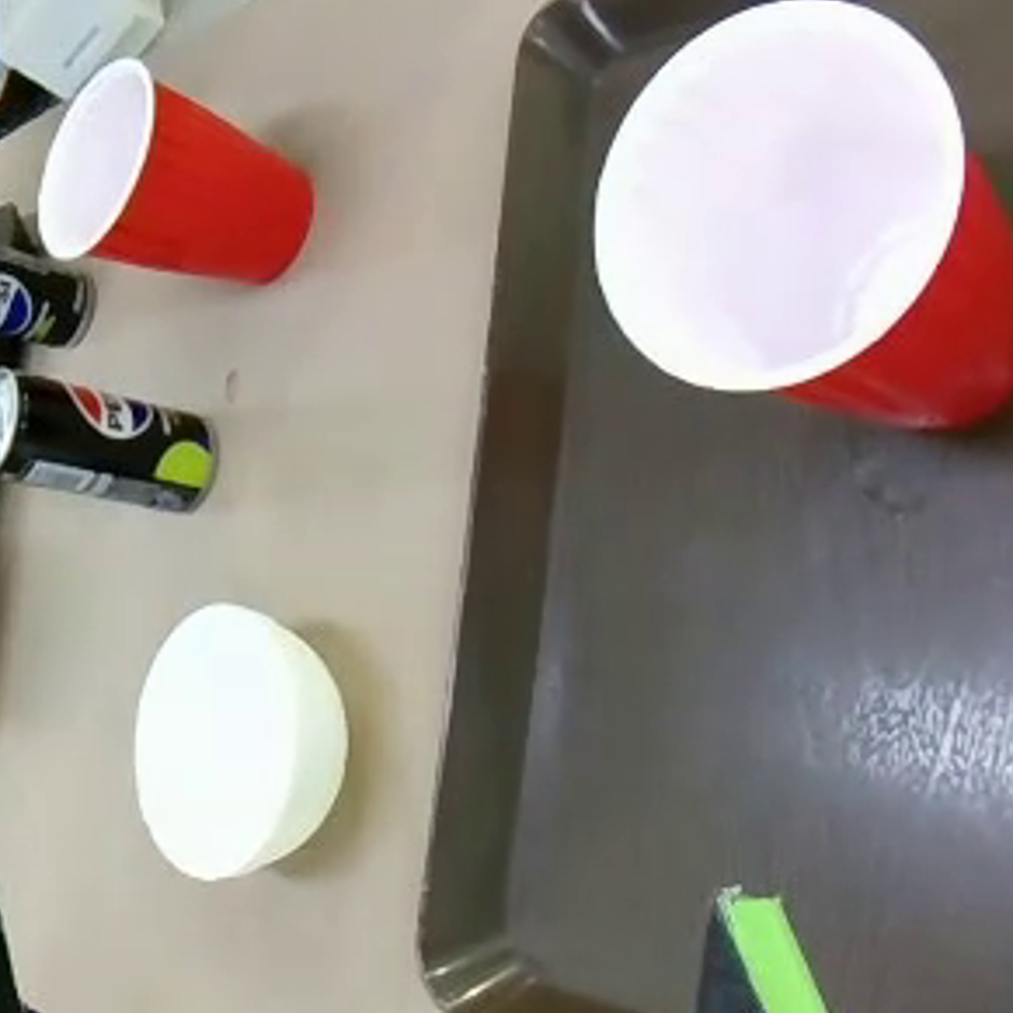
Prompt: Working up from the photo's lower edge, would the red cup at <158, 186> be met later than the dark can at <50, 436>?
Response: yes

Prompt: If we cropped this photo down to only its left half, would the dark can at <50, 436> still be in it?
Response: yes

